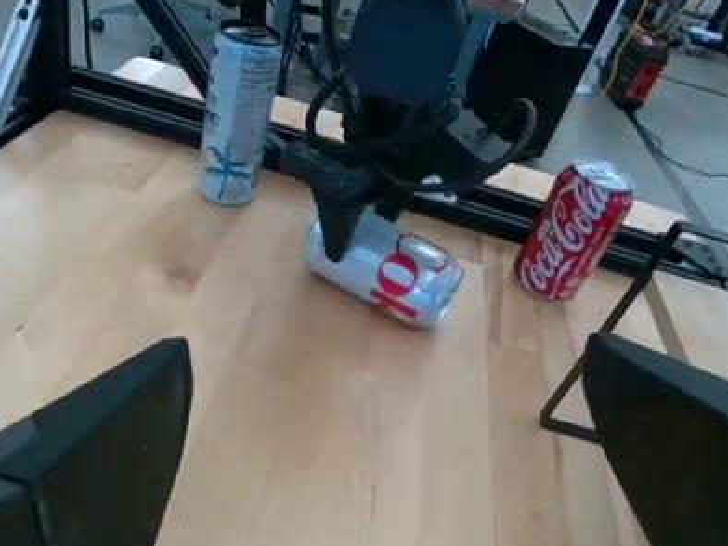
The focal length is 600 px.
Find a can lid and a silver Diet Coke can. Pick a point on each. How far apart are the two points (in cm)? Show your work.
Can lid: at (604, 173), depth ~ 49.9 cm
Silver Diet Coke can: at (396, 272), depth ~ 45.9 cm
Gap in the image plane ~ 19.7 cm
Depth gap = 49.9 - 45.9 = 4.0 cm
Distance = sqrt(gap in the image plane**2 + depth gap**2) = sqrt(19.7**2 + 4.0**2) = 20.1 cm
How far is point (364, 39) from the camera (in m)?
0.319
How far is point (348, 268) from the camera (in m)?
0.472
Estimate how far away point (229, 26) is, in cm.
48.4
